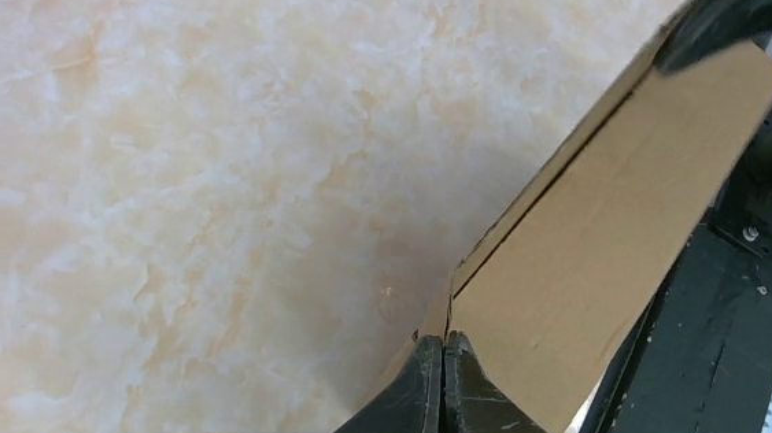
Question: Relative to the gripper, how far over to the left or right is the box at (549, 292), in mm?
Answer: Probably 39 mm right.

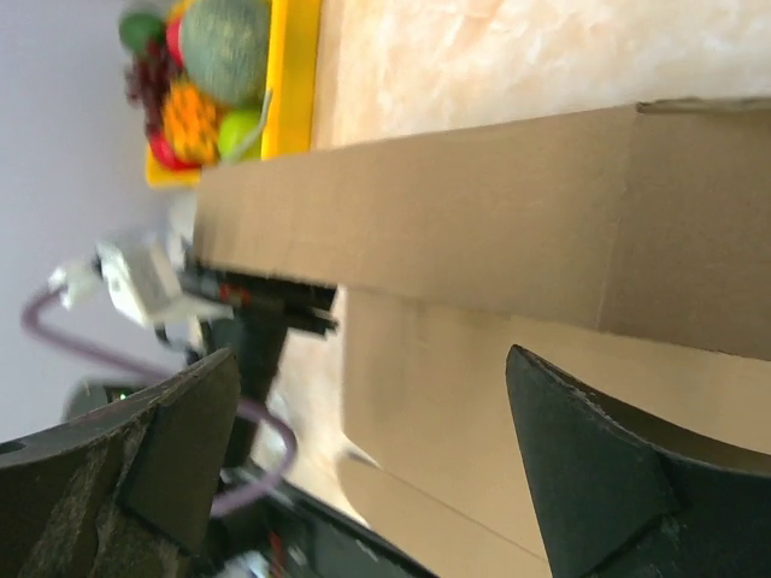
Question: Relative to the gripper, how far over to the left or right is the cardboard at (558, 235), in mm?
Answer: Probably 53 mm right.

